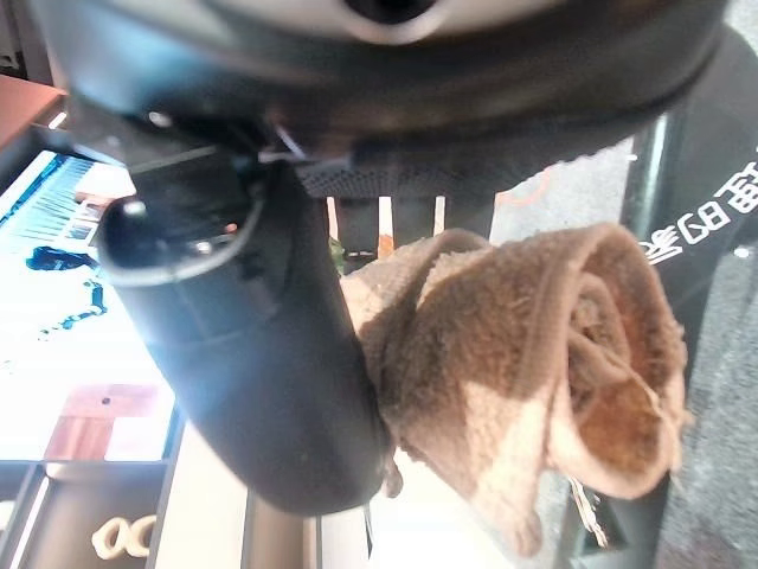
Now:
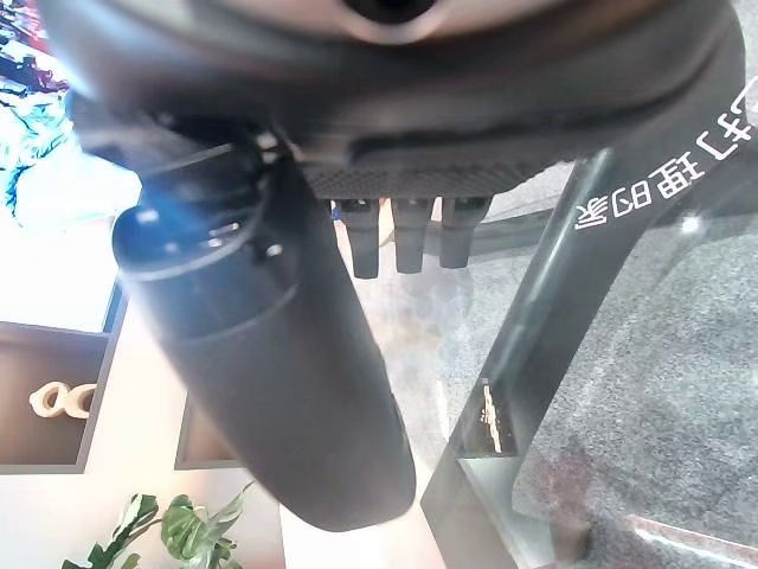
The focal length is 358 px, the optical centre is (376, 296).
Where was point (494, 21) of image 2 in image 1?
on the gripper
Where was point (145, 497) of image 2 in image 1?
out of view
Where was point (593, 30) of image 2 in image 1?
on the gripper
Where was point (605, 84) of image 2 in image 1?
on the gripper
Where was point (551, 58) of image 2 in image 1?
on the gripper
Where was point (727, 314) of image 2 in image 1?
out of view
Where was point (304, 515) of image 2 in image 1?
on the gripper
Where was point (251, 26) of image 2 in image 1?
on the gripper
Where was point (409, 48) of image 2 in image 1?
on the gripper
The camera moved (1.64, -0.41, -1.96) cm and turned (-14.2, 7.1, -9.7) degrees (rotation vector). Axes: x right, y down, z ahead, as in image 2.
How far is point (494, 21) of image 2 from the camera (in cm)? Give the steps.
Match in image 1: it moves with the camera, so can't triangulate
Depth by eye ≈ 4.2 cm
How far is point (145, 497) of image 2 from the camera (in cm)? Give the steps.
Match in image 1: out of view, so can't triangulate
Depth by eye ≈ 110.5 cm
